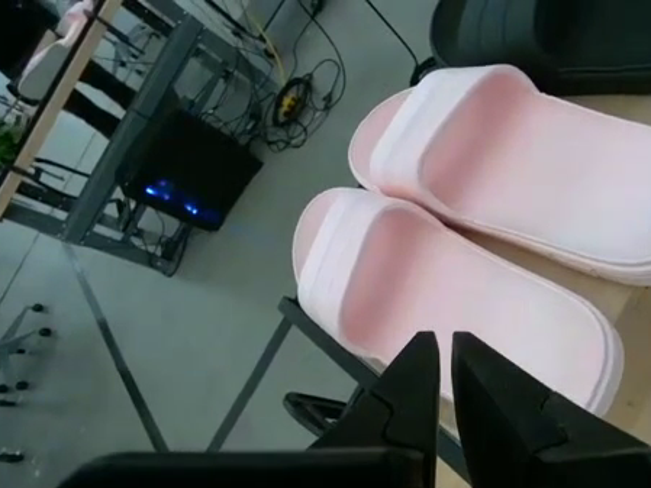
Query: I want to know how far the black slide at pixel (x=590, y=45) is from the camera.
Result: Approximately 27.1 cm.
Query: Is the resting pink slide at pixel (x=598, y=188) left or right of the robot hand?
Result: Should be right.
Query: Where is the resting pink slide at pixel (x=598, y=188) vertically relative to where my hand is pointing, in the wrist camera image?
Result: 1.1 cm up in the tool frame.
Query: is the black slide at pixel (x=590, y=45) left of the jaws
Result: no
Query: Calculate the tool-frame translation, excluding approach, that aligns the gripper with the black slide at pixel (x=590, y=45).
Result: Shift 10.2 cm right and 8.3 cm up.
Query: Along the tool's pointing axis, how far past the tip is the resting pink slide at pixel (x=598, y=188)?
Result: I'd say 14.0 cm.
